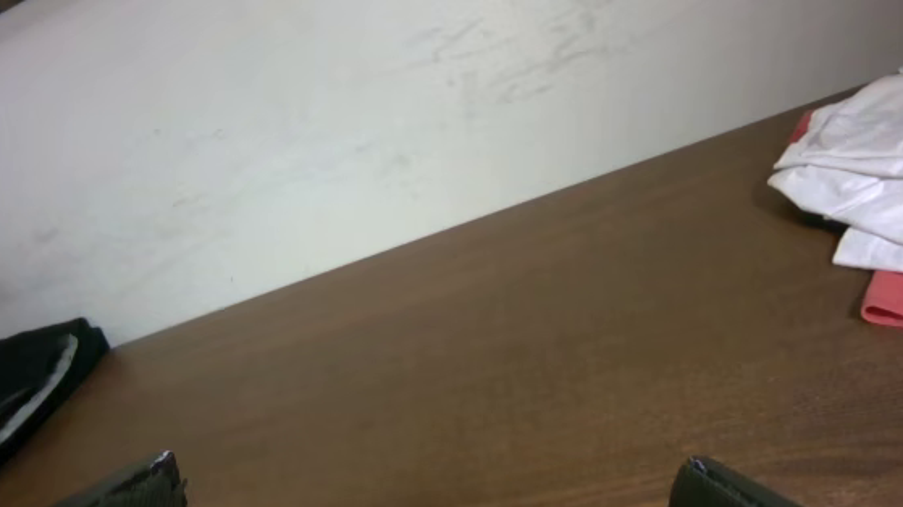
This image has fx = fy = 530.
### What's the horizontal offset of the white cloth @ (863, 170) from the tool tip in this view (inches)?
Right by 11.8 inches

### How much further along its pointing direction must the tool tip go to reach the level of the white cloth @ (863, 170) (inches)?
11.5 inches

